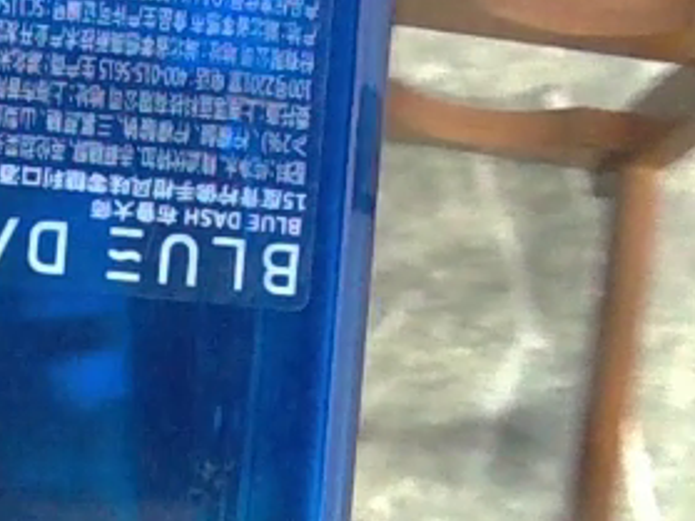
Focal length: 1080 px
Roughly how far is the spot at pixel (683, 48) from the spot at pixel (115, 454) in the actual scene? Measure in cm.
31.6
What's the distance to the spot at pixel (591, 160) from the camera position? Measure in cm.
48.6
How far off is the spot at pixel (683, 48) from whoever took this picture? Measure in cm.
37.9
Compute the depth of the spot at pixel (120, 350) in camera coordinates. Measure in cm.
10.0
